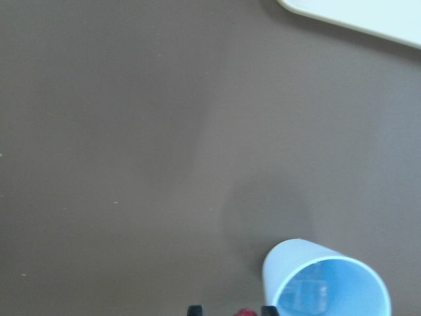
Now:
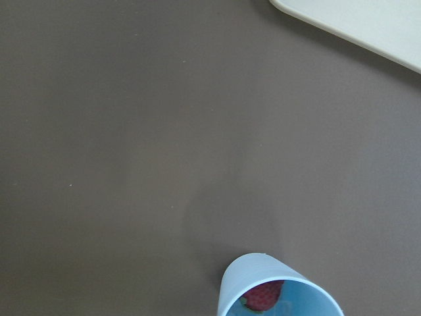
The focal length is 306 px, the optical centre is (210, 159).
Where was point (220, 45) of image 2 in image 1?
[187, 53]
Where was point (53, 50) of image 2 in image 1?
[29, 72]
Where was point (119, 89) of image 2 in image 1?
[94, 103]
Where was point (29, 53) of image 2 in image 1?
[7, 77]
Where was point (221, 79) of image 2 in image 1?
[190, 86]
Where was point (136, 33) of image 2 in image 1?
[106, 50]
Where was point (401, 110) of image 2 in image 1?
[365, 101]
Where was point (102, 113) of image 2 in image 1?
[80, 128]
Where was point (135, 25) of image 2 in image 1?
[105, 42]
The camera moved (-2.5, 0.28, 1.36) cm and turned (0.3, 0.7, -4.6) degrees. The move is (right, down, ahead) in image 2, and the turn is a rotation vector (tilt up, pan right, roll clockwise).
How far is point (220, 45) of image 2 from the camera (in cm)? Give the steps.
Same point in image 1: (187, 53)
Lens distortion: small
Without the rotation = (187, 53) rotated by (-0.3, -0.7, 4.6) degrees = (192, 53)
Shift in x = 192 - 220 = -28 px
Pixels from centre = 192 - 210 = -18 px
Depth = (focal length * move right - pixels from centre * move ahead) / shift = (306 * (-2.5) - (-18) * 1.36) / (-28) = (-765 - (-24.48)) / (-28) = -740.52 / (-28) = 26.4 cm
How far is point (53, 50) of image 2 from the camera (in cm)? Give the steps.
Same point in image 1: (29, 72)
Lens distortion: small
Without the rotation = (29, 72) rotated by (-0.3, -0.7, 4.6) degrees = (32, 59)
Shift in x = 32 - 53 = -21 px
Pixels from centre = 32 - 210 = -178 px
Depth = (focal length * move right - pixels from centre * move ahead) / shift = (306 * (-2.5) - (-178) * 1.36) / (-21) = (-765 - (-242.08)) / (-21) = -522.92 / (-21) = 24.9 cm
